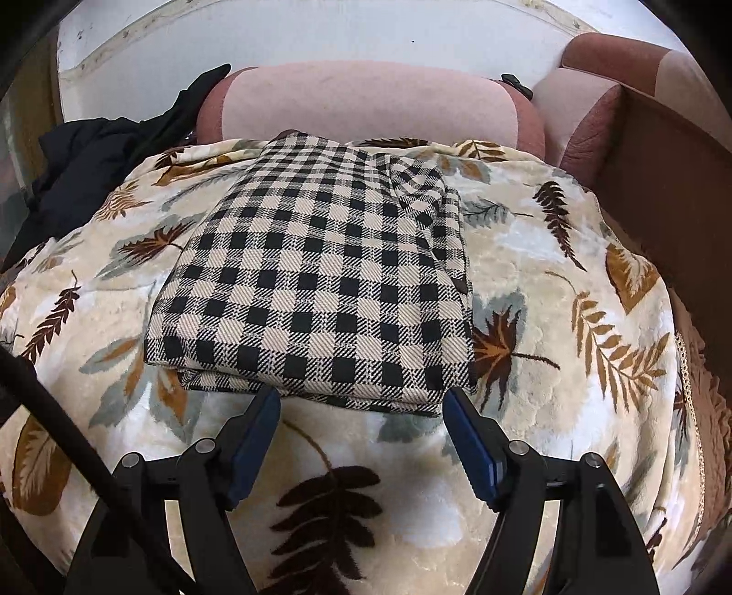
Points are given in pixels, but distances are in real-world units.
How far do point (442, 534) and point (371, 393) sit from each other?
0.304 ft

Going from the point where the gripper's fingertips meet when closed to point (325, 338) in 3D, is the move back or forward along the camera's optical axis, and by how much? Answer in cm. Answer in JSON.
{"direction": "forward", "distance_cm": 2.6}

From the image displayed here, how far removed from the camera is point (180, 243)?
27.5cm

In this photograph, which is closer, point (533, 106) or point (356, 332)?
point (356, 332)

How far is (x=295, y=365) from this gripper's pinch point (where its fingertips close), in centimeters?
4.0

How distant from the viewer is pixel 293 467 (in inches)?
5.47

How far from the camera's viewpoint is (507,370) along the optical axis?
18.6cm

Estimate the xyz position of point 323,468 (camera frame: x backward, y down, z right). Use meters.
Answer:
(-0.140, 0.085, -0.021)

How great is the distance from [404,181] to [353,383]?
217mm

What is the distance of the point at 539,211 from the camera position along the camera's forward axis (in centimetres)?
35.7

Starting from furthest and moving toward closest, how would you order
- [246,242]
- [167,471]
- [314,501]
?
[246,242]
[314,501]
[167,471]

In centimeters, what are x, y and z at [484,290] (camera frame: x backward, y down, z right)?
(-24.0, -2.3, 11.4)

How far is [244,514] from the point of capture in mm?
115

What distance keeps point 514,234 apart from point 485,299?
0.132 m

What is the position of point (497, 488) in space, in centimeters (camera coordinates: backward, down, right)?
(-6.2, 4.8, 3.9)

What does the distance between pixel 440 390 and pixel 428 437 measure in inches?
1.40

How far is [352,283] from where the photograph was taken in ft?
0.585

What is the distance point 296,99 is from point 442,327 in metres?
0.549

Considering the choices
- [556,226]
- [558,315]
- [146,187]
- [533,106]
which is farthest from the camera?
[533,106]

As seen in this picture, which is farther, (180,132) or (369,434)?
(180,132)

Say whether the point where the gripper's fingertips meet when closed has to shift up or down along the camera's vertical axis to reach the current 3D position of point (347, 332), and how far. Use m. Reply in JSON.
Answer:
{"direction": "up", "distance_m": 0.028}

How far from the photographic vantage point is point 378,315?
0.558ft

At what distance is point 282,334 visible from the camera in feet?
0.500

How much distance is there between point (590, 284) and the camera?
25.8cm

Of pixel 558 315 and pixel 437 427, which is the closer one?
pixel 437 427

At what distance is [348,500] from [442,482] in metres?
0.054

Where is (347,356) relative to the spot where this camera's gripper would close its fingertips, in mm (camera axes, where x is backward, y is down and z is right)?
(-20, -15, -8)
